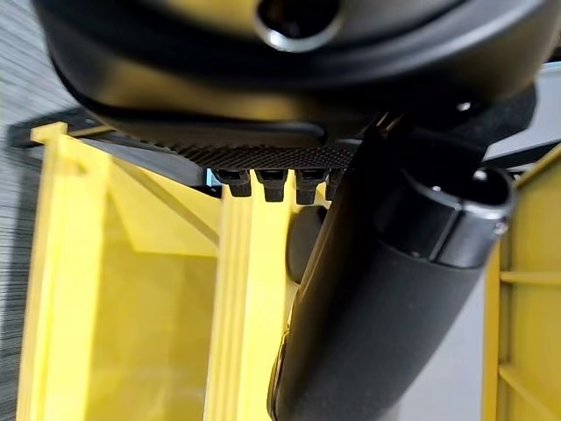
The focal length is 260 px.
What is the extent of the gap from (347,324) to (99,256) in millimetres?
568

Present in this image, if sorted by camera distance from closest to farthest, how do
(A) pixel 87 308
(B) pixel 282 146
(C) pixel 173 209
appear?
(B) pixel 282 146
(A) pixel 87 308
(C) pixel 173 209

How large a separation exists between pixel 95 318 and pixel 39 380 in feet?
0.369

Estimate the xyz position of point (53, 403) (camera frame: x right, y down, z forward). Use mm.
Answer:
(-387, 287, 411)

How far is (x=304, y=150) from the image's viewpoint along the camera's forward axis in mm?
78

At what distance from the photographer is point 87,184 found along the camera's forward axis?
470mm

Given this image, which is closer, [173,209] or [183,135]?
[183,135]

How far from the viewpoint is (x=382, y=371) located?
2.82 inches

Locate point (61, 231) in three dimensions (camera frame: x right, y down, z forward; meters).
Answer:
(-0.385, 0.011, 0.431)

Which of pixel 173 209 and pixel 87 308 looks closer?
pixel 87 308

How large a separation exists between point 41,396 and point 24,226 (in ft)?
0.989

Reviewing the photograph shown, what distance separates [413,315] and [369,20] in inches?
2.38

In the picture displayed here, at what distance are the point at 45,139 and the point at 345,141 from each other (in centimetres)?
57.0

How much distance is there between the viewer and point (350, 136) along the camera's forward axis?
61 mm

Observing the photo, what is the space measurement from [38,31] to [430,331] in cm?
83.5

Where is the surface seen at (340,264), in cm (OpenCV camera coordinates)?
(1.2, 1.0, 6.5)

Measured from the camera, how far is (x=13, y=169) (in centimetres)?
47.9

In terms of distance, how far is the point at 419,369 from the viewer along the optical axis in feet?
0.235

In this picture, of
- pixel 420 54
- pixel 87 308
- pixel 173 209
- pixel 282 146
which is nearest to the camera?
pixel 420 54

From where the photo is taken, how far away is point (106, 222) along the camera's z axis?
0.504m

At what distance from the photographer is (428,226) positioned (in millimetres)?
53

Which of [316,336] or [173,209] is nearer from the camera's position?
[316,336]

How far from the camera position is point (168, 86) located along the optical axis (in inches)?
2.01
